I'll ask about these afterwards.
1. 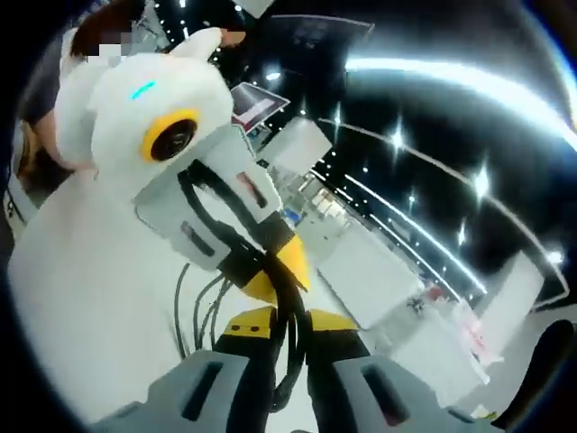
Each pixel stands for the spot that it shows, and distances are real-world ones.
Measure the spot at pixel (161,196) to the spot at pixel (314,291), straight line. ~0.584 metres
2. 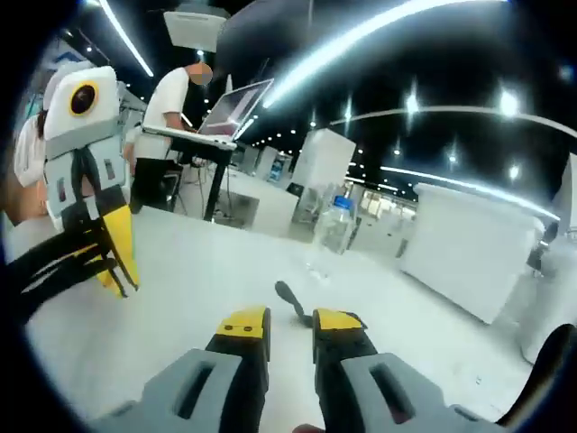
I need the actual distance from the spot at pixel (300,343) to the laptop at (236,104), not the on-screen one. ~0.656 metres
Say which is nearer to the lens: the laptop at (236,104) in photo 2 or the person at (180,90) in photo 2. the laptop
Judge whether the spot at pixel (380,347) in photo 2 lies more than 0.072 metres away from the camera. yes
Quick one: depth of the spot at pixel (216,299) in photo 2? ~0.170 metres
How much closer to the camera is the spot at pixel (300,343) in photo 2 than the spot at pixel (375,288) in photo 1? 0.464 metres
